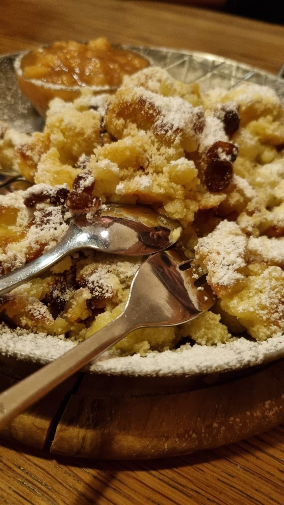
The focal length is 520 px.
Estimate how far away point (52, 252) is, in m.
0.21
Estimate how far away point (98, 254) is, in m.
0.22
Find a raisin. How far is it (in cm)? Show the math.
Position in the image: (47, 195)
Edges: (24, 200), (68, 193)
Size in the image = √((68 − 24)² + (200 − 193)²) = 45 px
Physical size ≈ 1.9 cm
Distance = focal length × physical size ÷ size in the image = 520 × 1.9 ÷ 45 = 22.0 cm
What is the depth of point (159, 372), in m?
0.18
